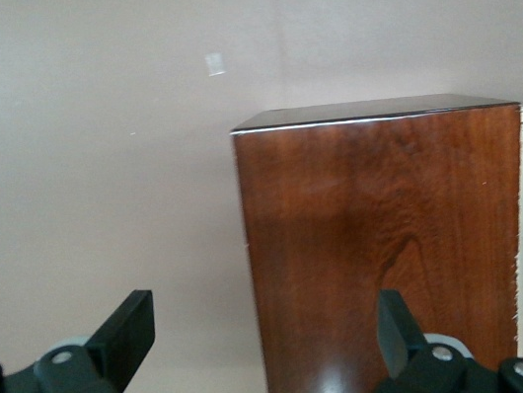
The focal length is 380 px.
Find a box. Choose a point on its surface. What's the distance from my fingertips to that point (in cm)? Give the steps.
Where the fingertips would meet: at (264, 304), depth: about 16.4 cm
Box: at (384, 235), depth: about 36.0 cm
Ahead = object depth - fingertip depth = 36.0 - 16.4 = 19.6 cm
Right of the fingertips: about 10.1 cm
Down from the fingertips: about 0.9 cm
Total distance = sqrt(ahead^2 + right^2 + down^2) = sqrt(19.6^2 + 10.1^2 + 0.9^2) = 22.1 cm
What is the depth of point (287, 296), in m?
0.381
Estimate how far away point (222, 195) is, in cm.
58.7
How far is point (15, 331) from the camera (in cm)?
66.6
